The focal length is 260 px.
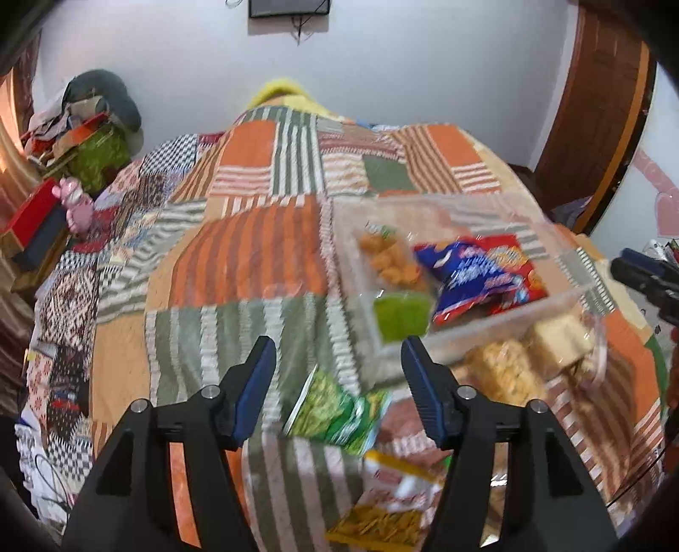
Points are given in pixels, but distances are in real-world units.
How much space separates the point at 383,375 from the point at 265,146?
53.7 centimetres

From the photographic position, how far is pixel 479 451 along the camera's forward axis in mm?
47

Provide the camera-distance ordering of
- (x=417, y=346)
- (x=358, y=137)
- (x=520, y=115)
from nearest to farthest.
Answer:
1. (x=417, y=346)
2. (x=358, y=137)
3. (x=520, y=115)

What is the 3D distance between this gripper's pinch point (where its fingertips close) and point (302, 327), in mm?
103

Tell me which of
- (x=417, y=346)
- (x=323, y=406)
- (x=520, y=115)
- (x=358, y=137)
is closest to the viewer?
(x=417, y=346)

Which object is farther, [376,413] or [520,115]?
[520,115]

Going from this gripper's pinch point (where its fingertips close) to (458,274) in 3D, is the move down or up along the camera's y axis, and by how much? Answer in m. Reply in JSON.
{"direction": "up", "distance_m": 0.035}

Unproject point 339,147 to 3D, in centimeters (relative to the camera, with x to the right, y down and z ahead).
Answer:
(-0.2, -27.6, 51.8)

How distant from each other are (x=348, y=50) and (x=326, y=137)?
1017 millimetres

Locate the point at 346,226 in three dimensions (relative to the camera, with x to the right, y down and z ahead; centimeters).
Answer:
(0.8, -6.2, 33.3)

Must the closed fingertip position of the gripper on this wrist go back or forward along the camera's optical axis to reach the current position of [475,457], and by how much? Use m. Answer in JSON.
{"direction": "back", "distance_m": 0.085}

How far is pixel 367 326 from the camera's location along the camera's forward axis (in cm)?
23.2

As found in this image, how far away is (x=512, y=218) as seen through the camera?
1.355ft

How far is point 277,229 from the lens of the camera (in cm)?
29.1

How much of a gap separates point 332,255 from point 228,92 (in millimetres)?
1383

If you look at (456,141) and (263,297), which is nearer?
(263,297)

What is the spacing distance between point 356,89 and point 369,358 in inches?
59.80

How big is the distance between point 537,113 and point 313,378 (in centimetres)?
249.3

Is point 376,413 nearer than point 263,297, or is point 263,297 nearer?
point 376,413

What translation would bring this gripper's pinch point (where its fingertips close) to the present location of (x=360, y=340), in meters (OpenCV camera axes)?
(0.018, 0.025, 0.104)

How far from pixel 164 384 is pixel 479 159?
75.5cm

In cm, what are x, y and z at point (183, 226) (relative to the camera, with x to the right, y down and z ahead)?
(-26.6, -8.2, 38.1)

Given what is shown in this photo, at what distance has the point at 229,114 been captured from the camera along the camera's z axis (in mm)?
1175

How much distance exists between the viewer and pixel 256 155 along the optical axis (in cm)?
51.2

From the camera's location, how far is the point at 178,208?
406 mm

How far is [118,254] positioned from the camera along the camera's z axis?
41.9 cm

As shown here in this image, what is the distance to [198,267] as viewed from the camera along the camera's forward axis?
0.811ft
